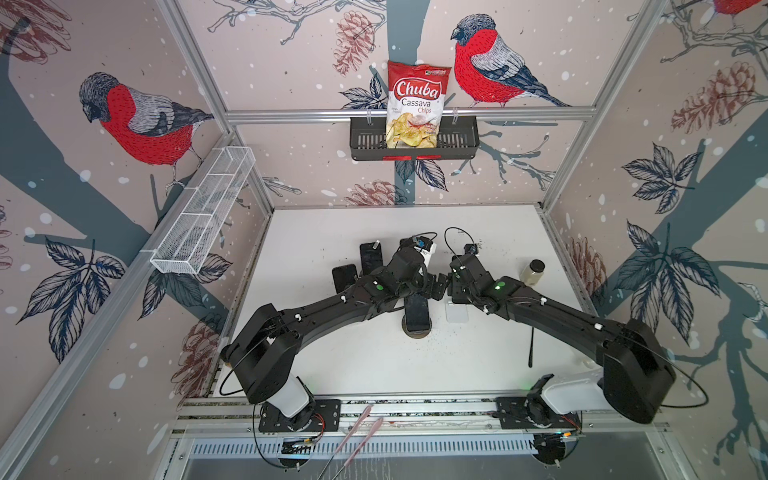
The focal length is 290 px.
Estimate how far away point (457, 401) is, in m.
0.780
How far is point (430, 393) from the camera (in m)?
0.802
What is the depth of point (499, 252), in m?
1.082
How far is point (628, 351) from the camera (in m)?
0.423
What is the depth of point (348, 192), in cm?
122.9
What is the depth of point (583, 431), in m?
0.720
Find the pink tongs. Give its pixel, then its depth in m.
(362, 420), 0.742 m
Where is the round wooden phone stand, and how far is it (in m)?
(417, 335), 0.876 m
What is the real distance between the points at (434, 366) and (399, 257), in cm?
41.2
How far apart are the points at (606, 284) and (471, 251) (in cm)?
51.2
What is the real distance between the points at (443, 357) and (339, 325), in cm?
44.3
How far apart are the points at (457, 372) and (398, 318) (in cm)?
22.7
